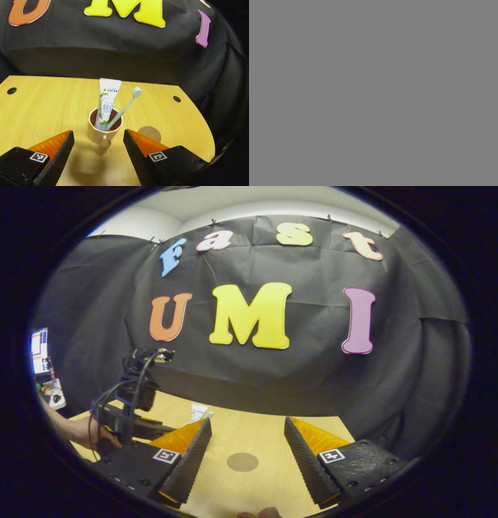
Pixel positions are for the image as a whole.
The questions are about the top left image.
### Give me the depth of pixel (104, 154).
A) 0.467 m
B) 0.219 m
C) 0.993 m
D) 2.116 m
B

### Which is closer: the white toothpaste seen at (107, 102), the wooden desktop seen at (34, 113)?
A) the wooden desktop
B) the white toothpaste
B

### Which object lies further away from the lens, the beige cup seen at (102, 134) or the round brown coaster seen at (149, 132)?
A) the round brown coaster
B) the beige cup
A

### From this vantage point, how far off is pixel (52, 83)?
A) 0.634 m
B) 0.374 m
B

